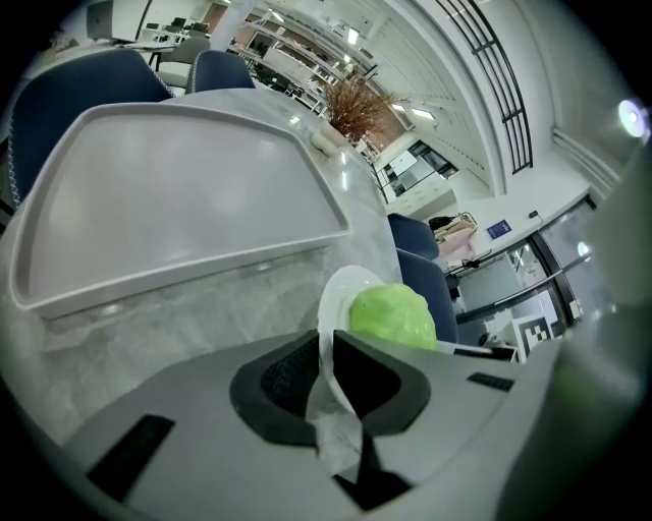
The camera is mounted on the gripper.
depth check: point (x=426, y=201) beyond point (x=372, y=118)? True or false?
true
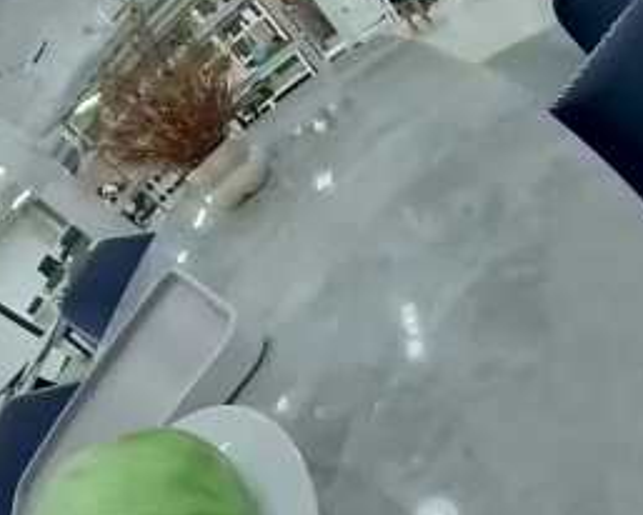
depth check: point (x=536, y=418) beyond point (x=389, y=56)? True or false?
false
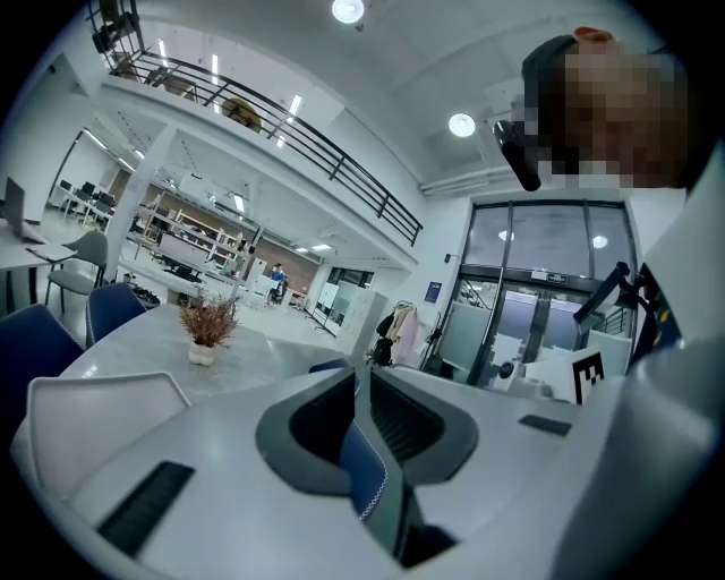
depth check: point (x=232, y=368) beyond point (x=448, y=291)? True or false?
false
